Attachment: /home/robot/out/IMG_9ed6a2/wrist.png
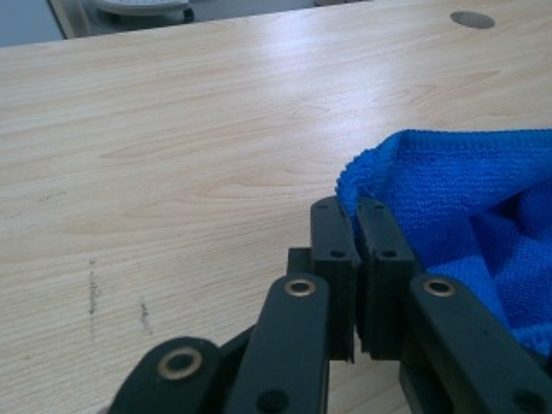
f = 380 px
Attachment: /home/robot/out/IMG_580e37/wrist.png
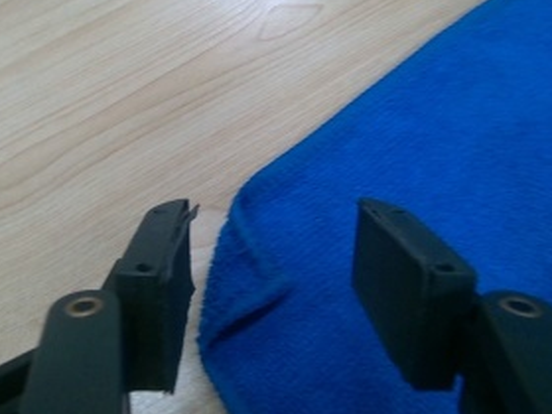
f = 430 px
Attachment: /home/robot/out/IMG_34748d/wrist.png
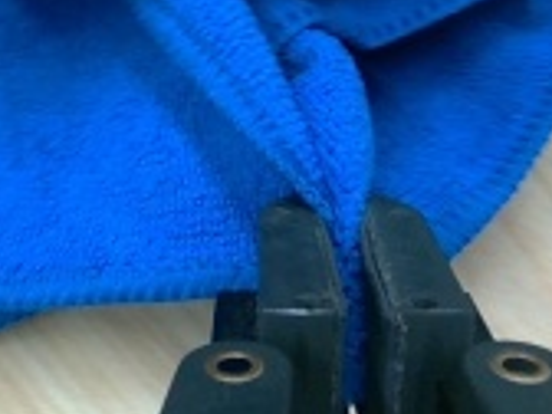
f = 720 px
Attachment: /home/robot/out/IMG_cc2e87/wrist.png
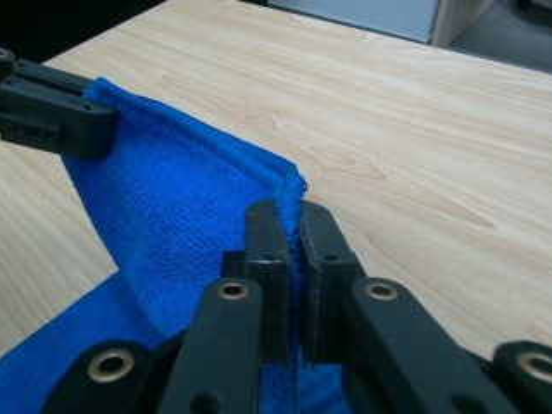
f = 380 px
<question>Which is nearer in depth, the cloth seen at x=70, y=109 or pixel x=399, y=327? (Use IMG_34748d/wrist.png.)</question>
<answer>pixel x=399, y=327</answer>
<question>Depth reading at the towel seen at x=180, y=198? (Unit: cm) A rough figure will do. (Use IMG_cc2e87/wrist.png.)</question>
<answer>11 centimeters</answer>
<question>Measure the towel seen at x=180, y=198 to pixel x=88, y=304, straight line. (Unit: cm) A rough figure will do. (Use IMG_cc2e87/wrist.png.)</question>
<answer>14 centimeters</answer>
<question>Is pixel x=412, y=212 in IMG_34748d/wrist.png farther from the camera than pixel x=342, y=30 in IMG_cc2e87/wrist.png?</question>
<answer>nope</answer>
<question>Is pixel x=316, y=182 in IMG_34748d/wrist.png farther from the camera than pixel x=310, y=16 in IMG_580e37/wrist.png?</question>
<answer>nope</answer>
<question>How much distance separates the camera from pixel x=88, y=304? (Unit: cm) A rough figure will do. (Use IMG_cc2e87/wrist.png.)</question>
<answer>21 centimeters</answer>
